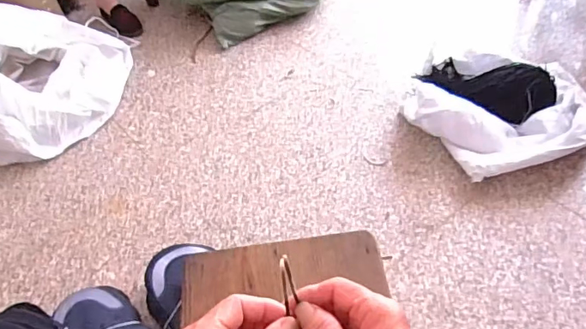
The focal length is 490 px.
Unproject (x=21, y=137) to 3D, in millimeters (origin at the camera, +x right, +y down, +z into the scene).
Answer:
(-701, -70, 1252)

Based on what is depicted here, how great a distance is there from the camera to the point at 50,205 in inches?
46.53

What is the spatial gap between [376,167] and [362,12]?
0.696 metres

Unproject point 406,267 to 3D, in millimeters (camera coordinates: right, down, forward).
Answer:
(230, 212, 1002)

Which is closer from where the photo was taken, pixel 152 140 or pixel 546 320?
pixel 546 320

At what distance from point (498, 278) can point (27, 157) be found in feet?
3.861

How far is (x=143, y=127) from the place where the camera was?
1.341 metres

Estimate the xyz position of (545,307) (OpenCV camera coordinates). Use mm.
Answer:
(473, 269, 924)

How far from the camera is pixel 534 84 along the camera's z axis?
3.902ft

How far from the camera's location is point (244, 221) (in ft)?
3.658

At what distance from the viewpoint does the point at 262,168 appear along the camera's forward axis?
121.9 cm

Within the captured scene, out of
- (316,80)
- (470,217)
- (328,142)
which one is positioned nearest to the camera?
(470,217)

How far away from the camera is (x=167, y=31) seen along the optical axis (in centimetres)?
163.1

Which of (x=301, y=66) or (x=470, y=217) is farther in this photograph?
(x=301, y=66)

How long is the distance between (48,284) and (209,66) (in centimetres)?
77.5

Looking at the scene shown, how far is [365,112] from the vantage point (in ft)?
4.323

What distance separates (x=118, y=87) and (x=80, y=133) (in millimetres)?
193

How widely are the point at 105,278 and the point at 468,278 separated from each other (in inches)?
29.79

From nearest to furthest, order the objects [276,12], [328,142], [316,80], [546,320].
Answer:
[546,320]
[328,142]
[316,80]
[276,12]

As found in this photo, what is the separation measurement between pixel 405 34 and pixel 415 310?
919mm

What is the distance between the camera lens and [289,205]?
3.726ft

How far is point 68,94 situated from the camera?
1.353 metres
